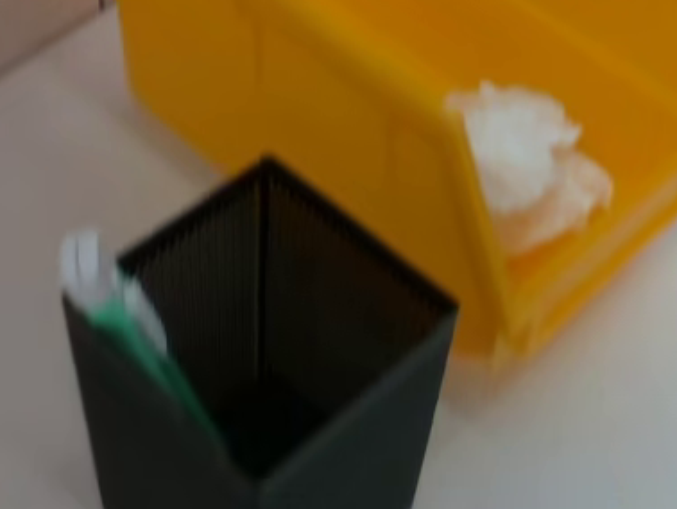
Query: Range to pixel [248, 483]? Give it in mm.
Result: Close to 242 millimeters.
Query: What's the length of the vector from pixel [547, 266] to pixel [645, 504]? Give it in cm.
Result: I'd say 9 centimeters.
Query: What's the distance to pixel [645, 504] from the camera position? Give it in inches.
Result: It's 14 inches away.
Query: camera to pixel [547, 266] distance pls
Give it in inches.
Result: Roughly 13 inches from the viewpoint.
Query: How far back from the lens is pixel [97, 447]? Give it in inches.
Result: I'd estimate 12 inches.
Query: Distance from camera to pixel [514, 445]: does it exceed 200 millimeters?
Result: Yes
